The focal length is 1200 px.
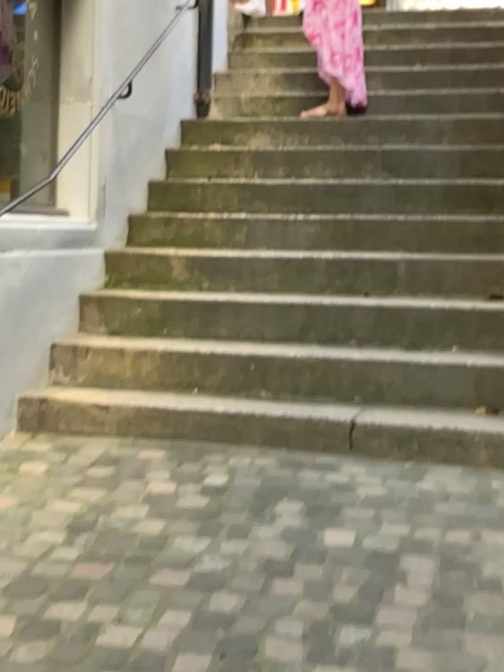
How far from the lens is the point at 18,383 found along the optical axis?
4.52m

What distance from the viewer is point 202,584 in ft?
10.1

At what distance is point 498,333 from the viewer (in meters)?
4.58

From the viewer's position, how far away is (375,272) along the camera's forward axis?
499 cm

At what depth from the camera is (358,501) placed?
363 centimetres

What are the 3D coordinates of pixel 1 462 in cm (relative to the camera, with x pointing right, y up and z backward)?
(-83, -41, -404)

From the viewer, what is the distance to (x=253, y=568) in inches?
125

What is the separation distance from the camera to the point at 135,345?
15.8 feet

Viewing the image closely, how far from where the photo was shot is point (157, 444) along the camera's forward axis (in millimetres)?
4149

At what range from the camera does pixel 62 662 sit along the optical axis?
2.73m
